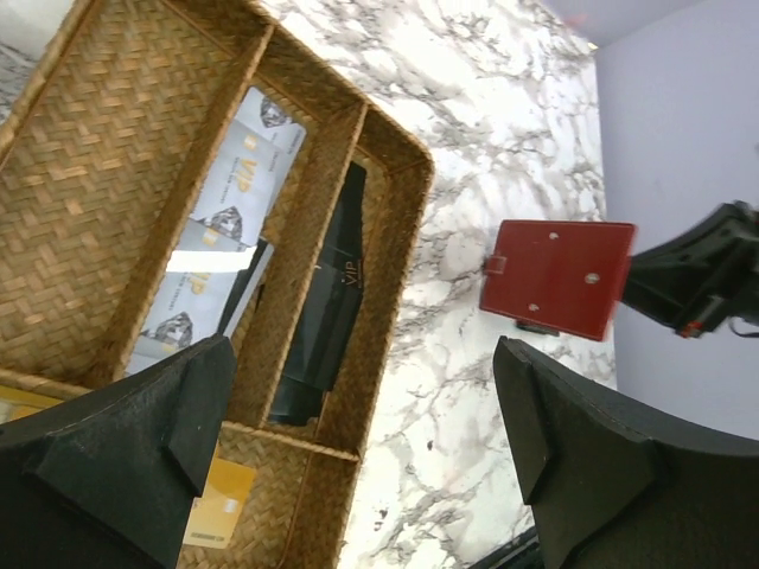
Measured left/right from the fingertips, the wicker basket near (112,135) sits 16 cm to the left.
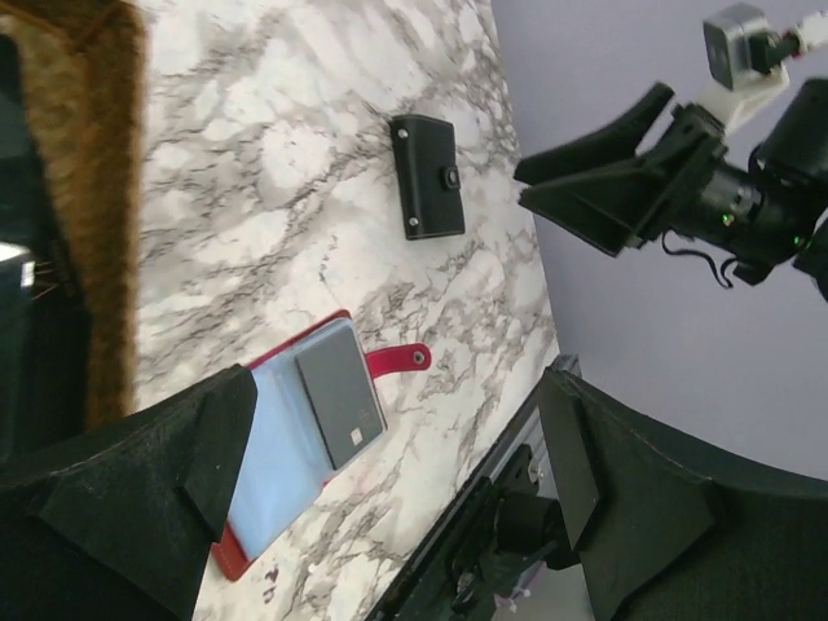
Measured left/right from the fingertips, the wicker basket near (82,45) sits 15 cm to the left.
